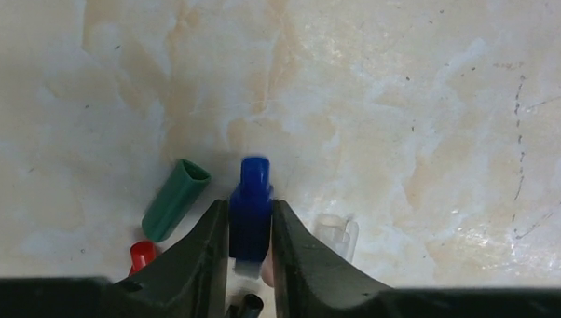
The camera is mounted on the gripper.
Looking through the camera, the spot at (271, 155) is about 14.5 cm away.
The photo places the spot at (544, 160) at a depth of 15.7 cm.
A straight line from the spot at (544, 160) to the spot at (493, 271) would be 5.2 cm long.
